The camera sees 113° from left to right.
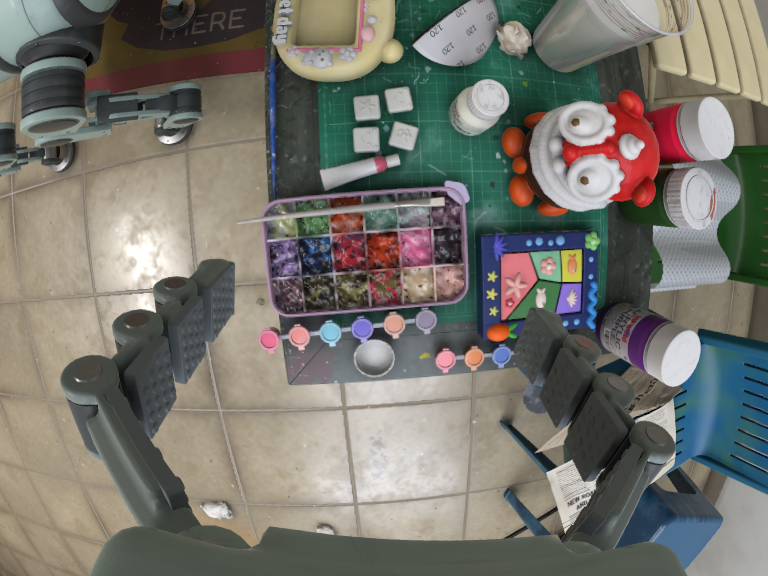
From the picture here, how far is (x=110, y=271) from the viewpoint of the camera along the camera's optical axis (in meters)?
0.76

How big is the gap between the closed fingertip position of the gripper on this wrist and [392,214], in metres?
0.21

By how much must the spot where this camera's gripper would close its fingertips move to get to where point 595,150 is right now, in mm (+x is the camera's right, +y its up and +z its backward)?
(149, 105, -86)

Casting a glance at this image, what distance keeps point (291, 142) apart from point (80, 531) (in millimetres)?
1551

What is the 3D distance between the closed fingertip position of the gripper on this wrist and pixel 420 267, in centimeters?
21.1

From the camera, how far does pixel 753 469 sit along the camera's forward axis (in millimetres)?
384

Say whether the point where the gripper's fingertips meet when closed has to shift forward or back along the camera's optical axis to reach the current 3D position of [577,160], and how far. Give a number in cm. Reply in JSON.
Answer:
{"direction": "forward", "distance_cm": 9.8}

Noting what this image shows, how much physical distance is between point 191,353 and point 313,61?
0.951 feet

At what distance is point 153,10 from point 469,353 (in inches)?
39.31

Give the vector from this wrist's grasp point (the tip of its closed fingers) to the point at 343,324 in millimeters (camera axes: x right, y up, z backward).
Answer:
(-40, -27, -232)

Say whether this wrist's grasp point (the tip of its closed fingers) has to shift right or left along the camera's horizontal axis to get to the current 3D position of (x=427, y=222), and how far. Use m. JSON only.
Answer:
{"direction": "right", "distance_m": 0.040}

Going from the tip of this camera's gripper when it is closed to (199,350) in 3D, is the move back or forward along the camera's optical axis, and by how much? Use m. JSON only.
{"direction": "back", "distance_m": 0.037}

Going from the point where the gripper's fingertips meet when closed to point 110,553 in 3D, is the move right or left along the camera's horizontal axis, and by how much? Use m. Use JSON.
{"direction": "left", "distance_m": 0.030}

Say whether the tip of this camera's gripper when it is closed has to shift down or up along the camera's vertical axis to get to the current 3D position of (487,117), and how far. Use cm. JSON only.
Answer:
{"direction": "up", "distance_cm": 14.8}

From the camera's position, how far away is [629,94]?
8.52 inches

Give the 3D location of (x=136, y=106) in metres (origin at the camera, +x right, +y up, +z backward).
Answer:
(-0.391, 0.286, -0.482)

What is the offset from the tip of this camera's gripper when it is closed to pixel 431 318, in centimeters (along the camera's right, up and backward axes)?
(4.6, -2.0, -21.8)

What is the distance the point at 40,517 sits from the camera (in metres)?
0.90

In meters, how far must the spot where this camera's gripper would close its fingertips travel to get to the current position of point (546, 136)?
0.22

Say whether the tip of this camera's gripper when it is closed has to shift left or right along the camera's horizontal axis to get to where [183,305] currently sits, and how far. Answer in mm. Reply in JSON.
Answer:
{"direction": "left", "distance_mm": 59}
